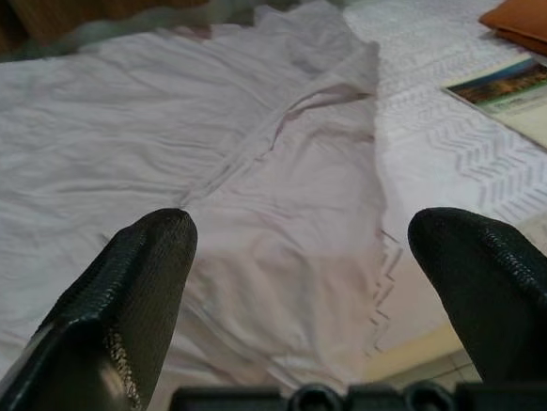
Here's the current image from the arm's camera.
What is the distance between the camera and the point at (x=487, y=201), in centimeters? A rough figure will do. Approximately 50 cm
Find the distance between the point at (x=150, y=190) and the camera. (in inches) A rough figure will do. Approximately 23 in
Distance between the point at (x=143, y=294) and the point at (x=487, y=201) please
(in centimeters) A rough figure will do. Approximately 53 cm
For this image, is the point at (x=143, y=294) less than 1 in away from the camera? No
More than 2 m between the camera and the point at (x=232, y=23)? No
